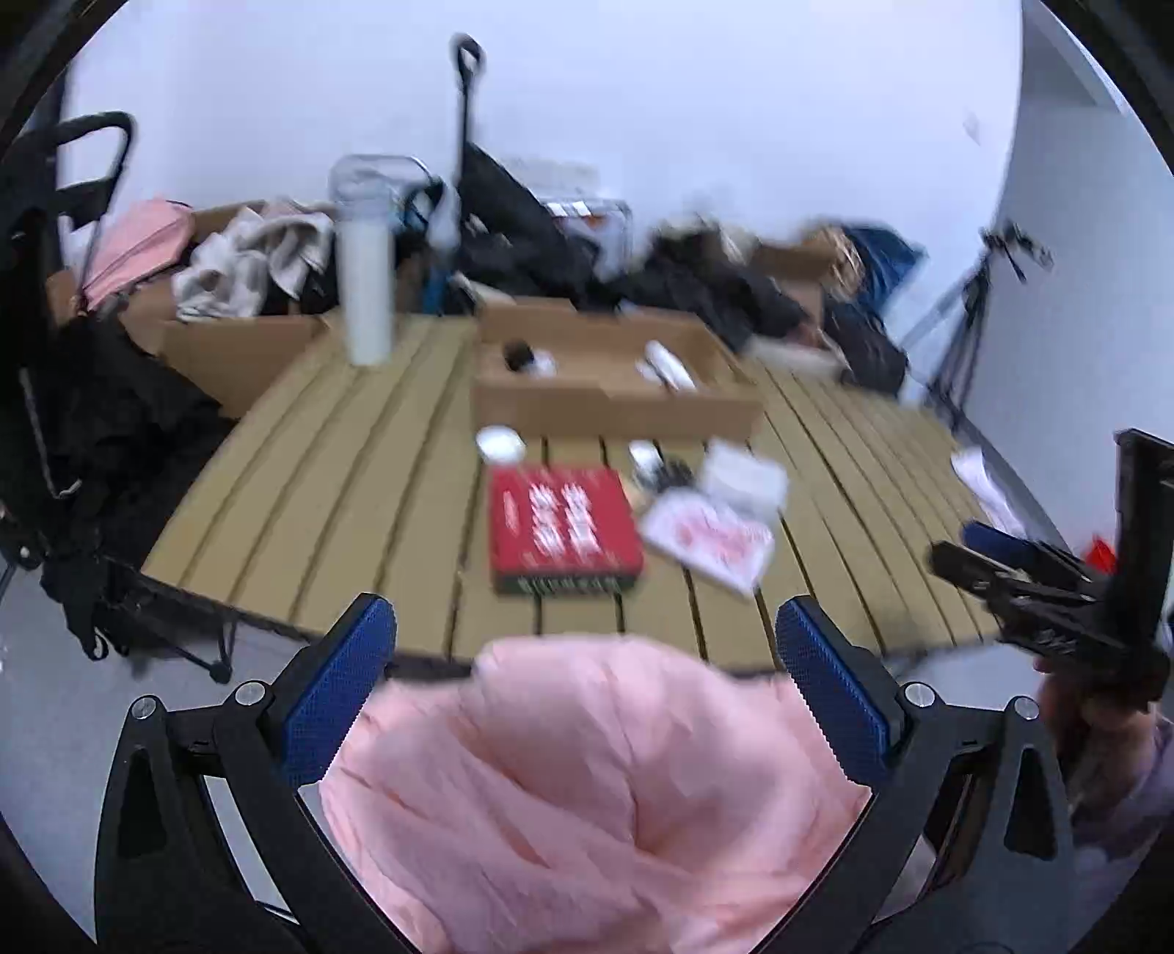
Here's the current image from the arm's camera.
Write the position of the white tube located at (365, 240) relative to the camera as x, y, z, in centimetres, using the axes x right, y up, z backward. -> (-23.6, 24.7, -40.6)
